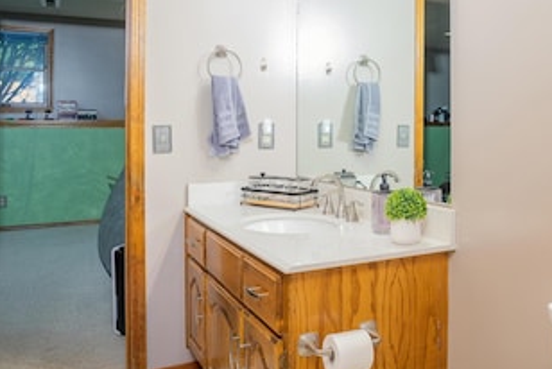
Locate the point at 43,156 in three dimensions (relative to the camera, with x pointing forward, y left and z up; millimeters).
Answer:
(6221, 2362, 334)

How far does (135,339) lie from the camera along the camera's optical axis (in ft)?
8.95

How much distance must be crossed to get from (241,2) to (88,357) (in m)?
1.94

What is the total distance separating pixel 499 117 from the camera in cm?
151

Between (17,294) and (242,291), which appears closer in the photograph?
(242,291)

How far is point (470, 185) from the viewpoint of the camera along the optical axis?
1651 millimetres

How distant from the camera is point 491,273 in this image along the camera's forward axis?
1590mm

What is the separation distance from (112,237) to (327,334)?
2.18m

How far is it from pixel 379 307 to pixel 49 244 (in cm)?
466

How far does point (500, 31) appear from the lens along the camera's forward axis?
1.47 m

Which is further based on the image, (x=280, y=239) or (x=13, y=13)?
(x=13, y=13)

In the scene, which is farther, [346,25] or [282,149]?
[282,149]

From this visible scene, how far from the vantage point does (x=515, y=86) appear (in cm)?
143

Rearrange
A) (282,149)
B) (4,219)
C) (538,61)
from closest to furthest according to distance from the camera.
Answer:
(538,61) → (282,149) → (4,219)

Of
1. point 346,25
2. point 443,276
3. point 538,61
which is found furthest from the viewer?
point 346,25

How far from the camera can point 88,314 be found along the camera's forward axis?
12.3 feet

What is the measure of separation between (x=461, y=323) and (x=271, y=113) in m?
1.47

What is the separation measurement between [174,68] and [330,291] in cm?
144

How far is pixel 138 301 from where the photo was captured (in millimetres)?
2710

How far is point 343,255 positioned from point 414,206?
0.29 meters

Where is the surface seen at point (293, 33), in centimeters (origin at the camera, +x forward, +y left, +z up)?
(279, -9, 79)

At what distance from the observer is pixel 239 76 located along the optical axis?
2.73 m

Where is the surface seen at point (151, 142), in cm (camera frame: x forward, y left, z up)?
(264, 55, 21)
